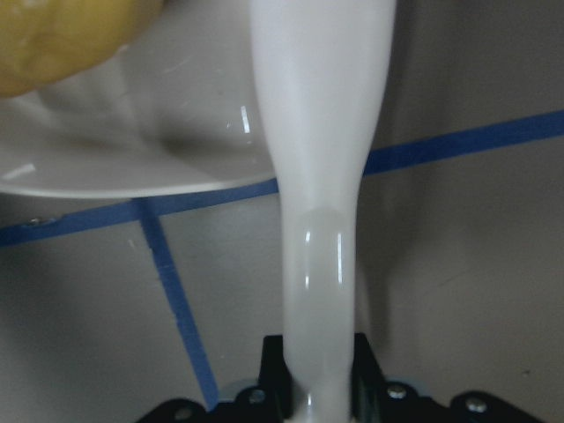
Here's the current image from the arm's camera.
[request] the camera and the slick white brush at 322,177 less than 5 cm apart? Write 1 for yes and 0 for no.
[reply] 0
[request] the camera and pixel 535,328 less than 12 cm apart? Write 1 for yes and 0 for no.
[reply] 0
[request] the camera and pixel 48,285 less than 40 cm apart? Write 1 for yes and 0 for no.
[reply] 1
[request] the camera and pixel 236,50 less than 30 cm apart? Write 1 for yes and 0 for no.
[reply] 1
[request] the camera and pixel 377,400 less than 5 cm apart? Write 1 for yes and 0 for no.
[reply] 0
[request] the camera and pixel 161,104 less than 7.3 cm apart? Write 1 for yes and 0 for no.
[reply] 0
